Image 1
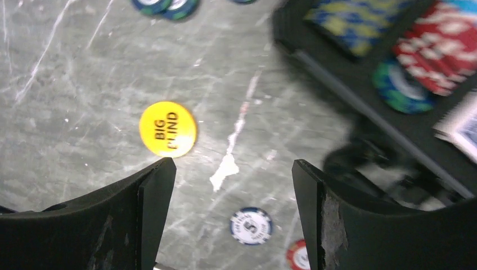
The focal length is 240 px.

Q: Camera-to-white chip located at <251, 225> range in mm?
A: 232
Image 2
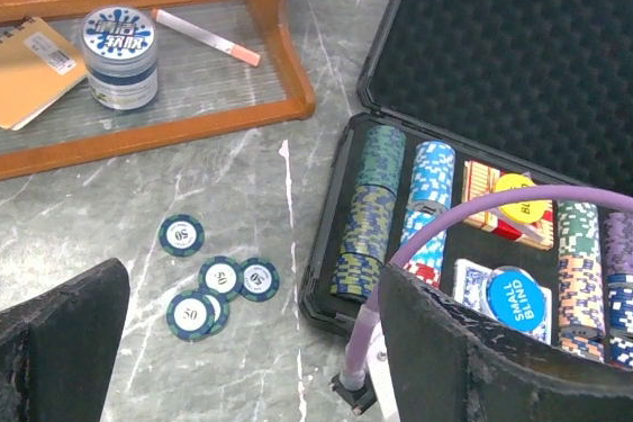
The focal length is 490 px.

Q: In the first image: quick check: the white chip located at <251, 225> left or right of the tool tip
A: right
